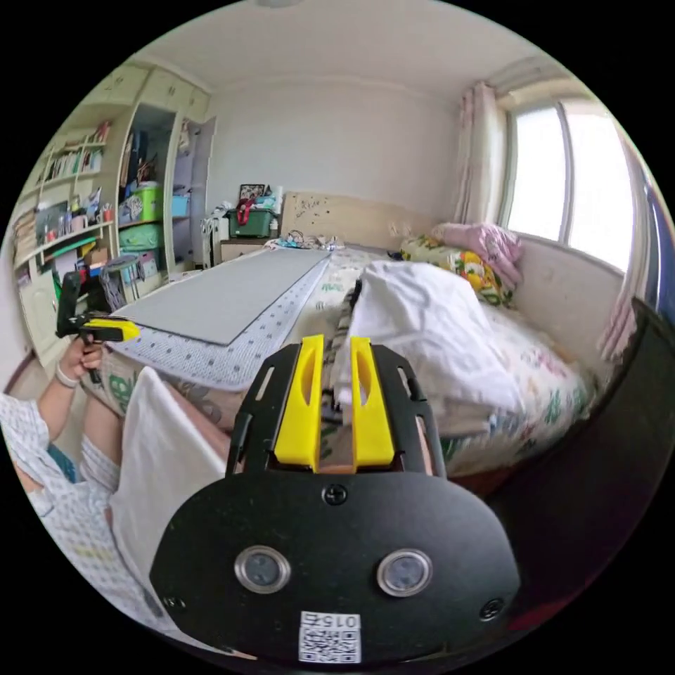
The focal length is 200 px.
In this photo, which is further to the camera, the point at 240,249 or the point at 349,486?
the point at 240,249

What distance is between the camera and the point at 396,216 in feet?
7.23

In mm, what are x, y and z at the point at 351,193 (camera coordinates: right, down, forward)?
(214, -1914, 2103)

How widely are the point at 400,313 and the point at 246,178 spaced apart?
2932mm

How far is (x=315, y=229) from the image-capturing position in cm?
229.0

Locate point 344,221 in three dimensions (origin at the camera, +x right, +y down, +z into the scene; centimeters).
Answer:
(12.5, -155.4, 225.8)

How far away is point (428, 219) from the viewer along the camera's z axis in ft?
7.19

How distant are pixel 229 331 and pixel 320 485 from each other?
1.486 ft

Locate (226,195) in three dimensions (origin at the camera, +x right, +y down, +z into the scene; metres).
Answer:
(-1.452, -2.009, 2.027)

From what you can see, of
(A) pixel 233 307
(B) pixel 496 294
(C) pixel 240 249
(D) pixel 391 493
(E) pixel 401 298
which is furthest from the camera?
(C) pixel 240 249

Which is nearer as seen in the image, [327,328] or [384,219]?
[327,328]

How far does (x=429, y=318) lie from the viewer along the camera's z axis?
33.3cm

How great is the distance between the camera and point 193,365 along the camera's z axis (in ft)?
1.07

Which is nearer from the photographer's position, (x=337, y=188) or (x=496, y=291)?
(x=496, y=291)

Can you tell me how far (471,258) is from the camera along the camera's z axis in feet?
3.48

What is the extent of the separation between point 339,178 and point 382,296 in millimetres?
2551

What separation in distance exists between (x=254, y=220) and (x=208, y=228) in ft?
1.82

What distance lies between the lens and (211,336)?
15.58 inches

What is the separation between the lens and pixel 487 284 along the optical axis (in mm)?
1011

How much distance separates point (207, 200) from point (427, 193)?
2964 mm

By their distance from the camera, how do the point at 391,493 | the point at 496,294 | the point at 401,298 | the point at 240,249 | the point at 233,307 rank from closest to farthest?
the point at 391,493 → the point at 401,298 → the point at 233,307 → the point at 496,294 → the point at 240,249

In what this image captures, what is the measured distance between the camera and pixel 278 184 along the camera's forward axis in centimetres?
202.4

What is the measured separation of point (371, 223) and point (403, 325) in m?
2.48
